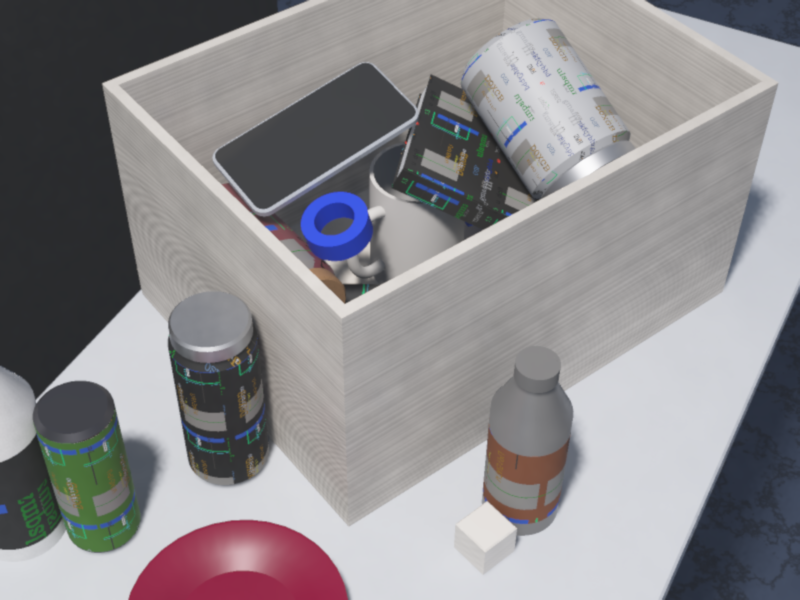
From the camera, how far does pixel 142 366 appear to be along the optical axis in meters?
1.039

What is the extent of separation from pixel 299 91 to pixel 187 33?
1.704ft

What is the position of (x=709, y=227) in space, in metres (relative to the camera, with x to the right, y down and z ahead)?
(0.246, -0.058, 1.017)

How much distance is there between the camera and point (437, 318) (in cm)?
84.3

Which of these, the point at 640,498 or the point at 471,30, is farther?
the point at 471,30

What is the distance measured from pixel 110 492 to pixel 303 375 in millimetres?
153

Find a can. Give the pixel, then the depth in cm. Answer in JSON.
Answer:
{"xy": [87, 465], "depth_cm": 83.9}

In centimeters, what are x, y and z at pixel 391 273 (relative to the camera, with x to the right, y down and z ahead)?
(-0.7, -2.2, 108.2)

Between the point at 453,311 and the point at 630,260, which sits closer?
the point at 453,311

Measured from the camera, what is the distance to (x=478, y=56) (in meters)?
0.983

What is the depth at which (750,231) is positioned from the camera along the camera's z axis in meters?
1.160

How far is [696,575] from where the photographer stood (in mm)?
1929

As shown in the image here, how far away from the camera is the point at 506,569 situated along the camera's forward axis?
2.978ft

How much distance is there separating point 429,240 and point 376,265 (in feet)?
0.186

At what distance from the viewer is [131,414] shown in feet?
3.293

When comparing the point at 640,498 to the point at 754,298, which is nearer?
the point at 640,498

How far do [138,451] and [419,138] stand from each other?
32.6cm

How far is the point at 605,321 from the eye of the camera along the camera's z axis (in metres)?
0.998
